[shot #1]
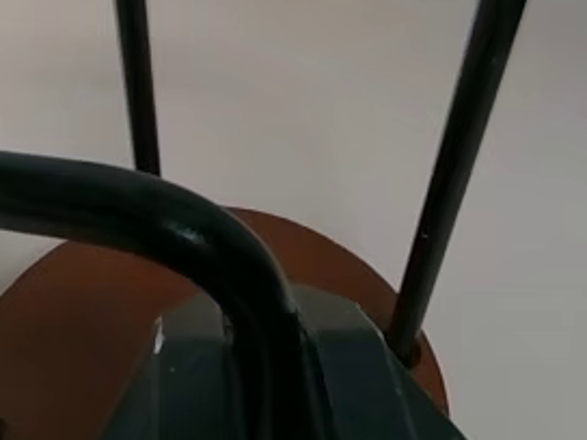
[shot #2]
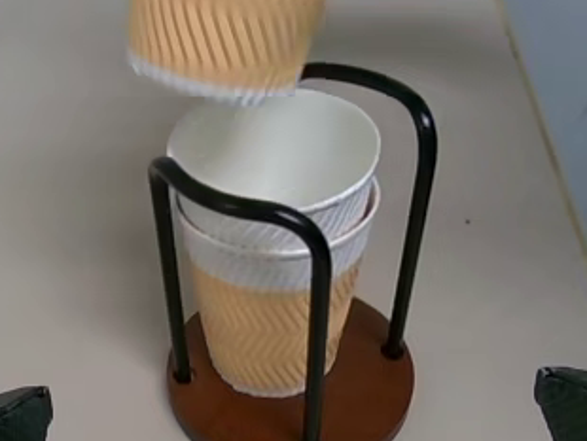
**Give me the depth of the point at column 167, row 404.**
Approx. 30.0 centimeters.

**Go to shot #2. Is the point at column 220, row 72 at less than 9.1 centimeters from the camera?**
No.

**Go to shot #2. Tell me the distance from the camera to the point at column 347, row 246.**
Approx. 24.5 centimeters.

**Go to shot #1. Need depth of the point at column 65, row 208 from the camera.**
Approx. 6.4 centimeters.

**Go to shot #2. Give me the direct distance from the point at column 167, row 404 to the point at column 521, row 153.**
Approx. 25.7 centimeters.

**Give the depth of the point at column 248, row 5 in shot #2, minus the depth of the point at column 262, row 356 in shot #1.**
13.1 centimeters.

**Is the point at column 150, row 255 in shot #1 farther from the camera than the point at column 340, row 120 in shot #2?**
No.

